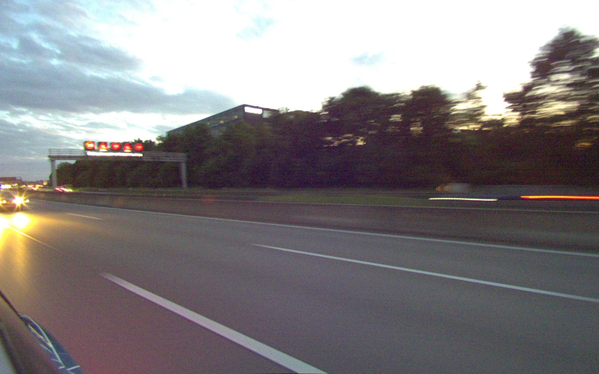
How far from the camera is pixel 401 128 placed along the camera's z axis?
39133 millimetres

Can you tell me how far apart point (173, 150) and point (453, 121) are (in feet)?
199

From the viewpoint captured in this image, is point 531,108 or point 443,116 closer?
point 531,108

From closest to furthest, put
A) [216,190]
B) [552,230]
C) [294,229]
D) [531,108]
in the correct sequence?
[552,230] → [294,229] → [531,108] → [216,190]

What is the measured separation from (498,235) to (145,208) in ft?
68.2

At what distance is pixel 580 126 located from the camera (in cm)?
2671

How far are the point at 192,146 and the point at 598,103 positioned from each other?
215 feet

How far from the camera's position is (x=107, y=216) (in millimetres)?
18180

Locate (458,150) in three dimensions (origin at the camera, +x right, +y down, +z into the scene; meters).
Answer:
(20.22, -4.32, 38.59)

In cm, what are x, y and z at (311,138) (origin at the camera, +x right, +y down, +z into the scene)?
(244, -692, 4683)

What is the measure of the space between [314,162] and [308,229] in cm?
3579

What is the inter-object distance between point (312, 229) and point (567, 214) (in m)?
6.81

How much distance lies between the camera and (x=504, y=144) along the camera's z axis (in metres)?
31.9

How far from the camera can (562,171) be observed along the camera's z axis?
2866 cm

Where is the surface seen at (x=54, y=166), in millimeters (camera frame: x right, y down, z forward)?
(-37375, -2902, 48457)

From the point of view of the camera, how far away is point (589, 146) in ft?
97.2

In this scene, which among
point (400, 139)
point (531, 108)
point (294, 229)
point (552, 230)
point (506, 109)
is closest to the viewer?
point (552, 230)

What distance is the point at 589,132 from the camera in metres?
27.1

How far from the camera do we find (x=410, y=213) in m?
9.68

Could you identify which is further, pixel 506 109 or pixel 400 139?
pixel 400 139

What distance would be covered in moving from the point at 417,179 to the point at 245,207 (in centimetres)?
2606

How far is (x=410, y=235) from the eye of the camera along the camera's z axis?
9384mm

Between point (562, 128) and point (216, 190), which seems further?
point (216, 190)
